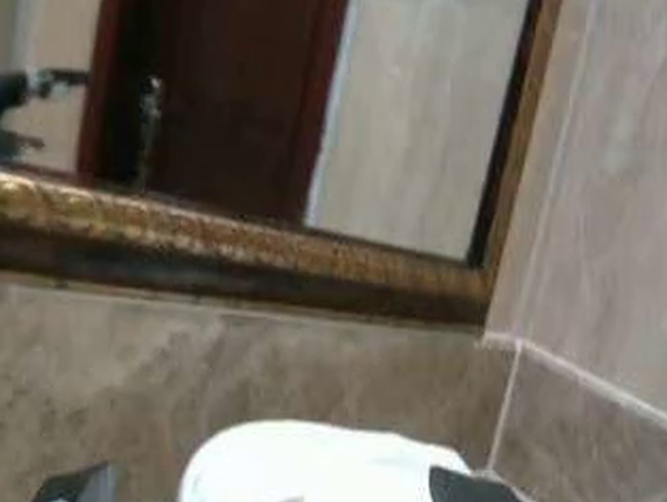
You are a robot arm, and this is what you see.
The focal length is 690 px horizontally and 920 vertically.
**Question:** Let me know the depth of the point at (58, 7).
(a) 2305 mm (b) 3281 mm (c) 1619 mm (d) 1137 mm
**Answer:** c

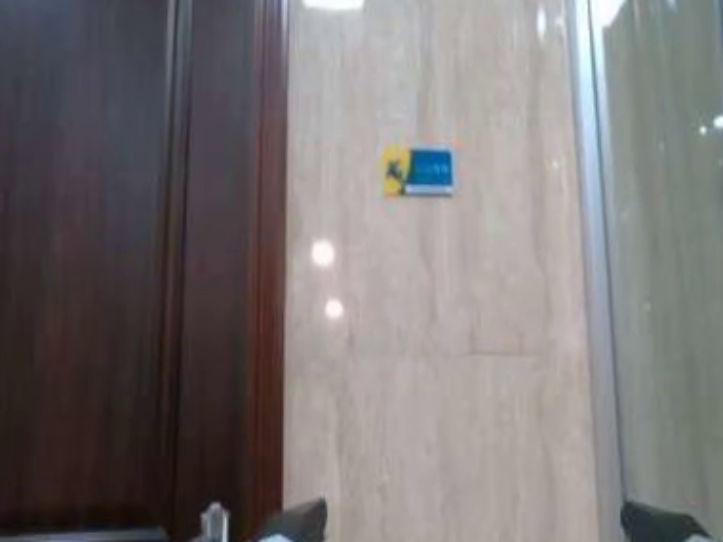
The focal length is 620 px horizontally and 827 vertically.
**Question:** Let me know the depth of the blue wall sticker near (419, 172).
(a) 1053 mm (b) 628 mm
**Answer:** a

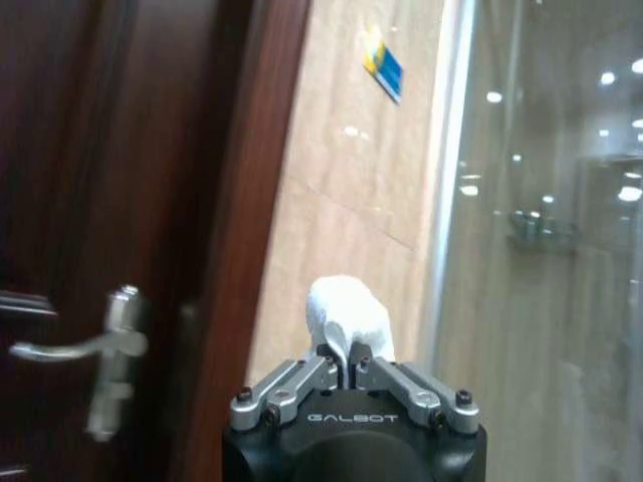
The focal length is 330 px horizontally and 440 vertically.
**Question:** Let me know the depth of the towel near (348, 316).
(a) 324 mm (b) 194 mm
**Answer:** b

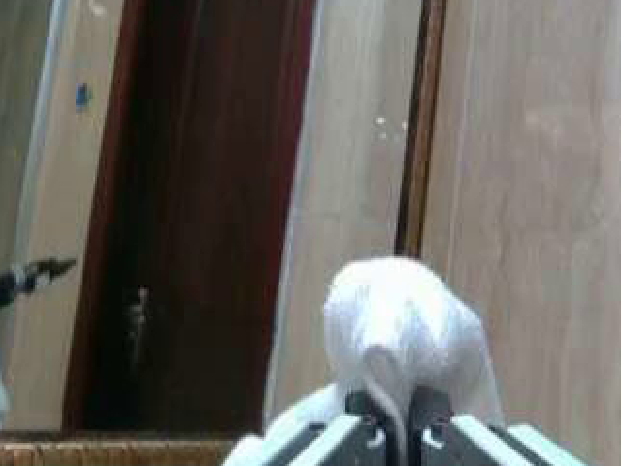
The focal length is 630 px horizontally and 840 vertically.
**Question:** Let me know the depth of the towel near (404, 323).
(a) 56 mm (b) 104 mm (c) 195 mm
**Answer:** c

